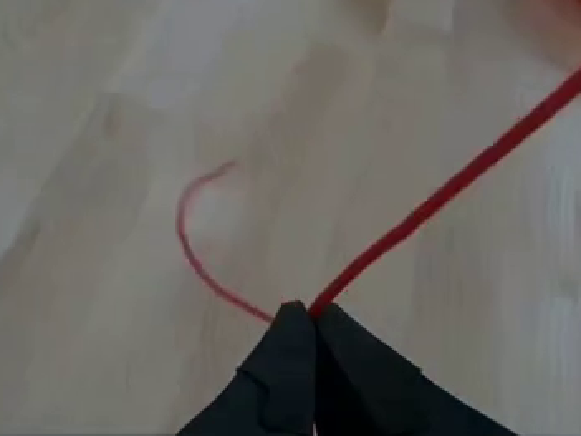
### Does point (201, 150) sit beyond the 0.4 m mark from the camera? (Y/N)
N

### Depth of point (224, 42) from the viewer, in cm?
30.4 cm

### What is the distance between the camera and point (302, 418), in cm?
6.1 cm

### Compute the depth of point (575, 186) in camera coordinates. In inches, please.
12.6 in

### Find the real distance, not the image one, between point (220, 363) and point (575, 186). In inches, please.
9.1 in

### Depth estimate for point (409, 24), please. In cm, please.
35.6 cm

